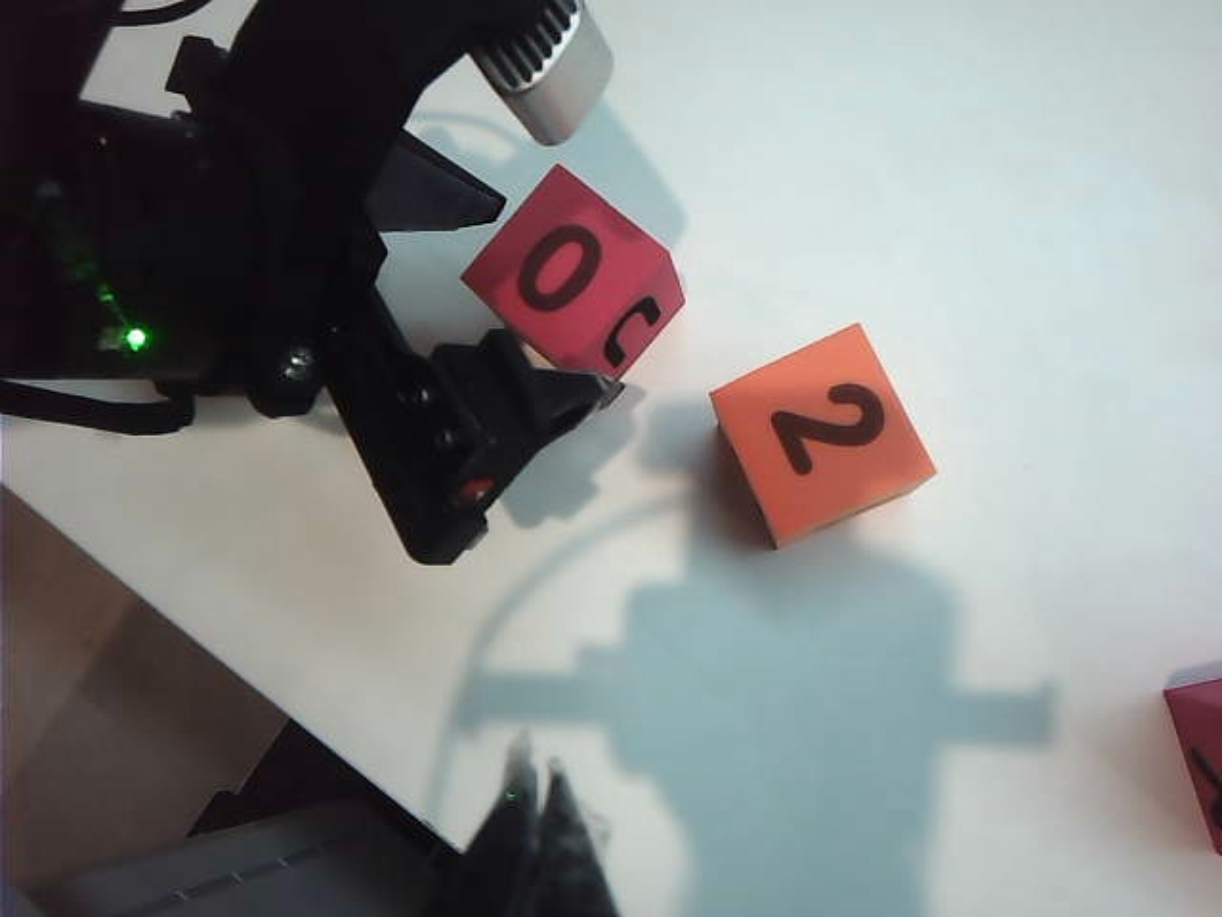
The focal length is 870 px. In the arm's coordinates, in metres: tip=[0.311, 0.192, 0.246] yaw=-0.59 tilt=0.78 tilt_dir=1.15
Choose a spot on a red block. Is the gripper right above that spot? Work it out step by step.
Red block: at (573, 291)
Where the gripper would land: (702, 693)
Gap right in the picture ≈ -0.038 m
Gap up in the picture ≈ 0.129 m
Picture right, in the arm's axes = (cos(yaw), sin(yaw)) = (cos(-0.59), sin(-0.59)) = (0.831, -0.556)
Picture up, in the arm's axes = (-sin(yaw), cos(yaw)) = (0.556, 0.831)
Move = gap right × picture right + gap up × picture up = -0.038 × (0.831, -0.556) + 0.129 × (0.556, 0.831) = (0.040, 0.128) m
Target = tip + move = (0.311, 0.192) + (0.040, 0.128) = (0.351, 0.320) m
Distance to move = √(0.040² + 0.128²) = 0.134 m
Lined up (within 0.02 m)? 0.134 ≥ 0.02, so no
